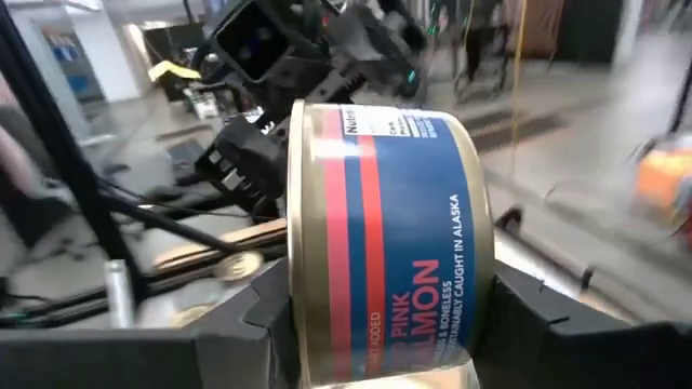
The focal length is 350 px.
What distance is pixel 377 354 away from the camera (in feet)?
0.270

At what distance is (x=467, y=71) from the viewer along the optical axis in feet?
17.296

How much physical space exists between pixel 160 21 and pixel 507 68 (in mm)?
5307

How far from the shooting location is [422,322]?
80 mm

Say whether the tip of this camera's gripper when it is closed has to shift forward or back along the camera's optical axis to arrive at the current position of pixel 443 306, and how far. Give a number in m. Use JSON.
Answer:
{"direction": "back", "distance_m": 0.029}

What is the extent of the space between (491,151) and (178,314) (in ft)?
10.830

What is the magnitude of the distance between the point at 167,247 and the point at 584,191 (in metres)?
2.705

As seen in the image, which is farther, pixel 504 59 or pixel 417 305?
pixel 504 59

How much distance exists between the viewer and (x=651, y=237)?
1971mm

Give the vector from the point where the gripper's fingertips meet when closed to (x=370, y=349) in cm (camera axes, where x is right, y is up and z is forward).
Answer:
(-0.6, -1.7, -2.8)

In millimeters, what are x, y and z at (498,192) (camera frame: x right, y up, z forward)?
(1146, 37, 2683)

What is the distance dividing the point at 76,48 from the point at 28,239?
375.7 cm

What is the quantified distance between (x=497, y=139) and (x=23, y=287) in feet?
13.593

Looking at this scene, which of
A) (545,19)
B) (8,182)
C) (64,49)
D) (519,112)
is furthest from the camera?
(545,19)

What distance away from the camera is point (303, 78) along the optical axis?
9.83 inches

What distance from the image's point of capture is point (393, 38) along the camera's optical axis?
232mm

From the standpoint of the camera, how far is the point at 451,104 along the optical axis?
5150 mm

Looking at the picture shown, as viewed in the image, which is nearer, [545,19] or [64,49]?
[64,49]

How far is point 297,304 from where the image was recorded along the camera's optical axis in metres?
0.076

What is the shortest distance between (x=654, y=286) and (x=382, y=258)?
219.0cm

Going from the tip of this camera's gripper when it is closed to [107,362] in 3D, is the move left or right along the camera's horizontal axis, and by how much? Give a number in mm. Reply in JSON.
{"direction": "left", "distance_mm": 36}

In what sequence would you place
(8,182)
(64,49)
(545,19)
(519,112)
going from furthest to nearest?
(545,19)
(64,49)
(519,112)
(8,182)

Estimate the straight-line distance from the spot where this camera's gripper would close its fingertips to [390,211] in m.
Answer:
0.034

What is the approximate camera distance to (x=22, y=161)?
2.480 metres

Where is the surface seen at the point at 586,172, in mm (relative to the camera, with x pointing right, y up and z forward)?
(1875, 201, 2751)

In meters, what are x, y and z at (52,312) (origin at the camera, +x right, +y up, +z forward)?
(-0.596, -0.231, 0.694)

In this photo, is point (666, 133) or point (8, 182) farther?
point (666, 133)
